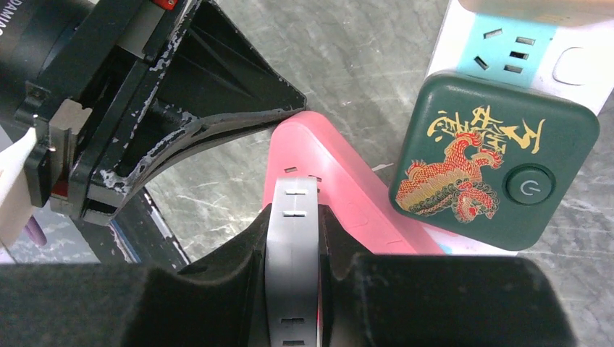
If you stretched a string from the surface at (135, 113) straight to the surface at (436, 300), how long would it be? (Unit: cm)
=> 11.1 centimeters
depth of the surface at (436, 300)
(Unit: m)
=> Close to 0.031 meters.
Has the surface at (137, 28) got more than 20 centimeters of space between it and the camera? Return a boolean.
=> false
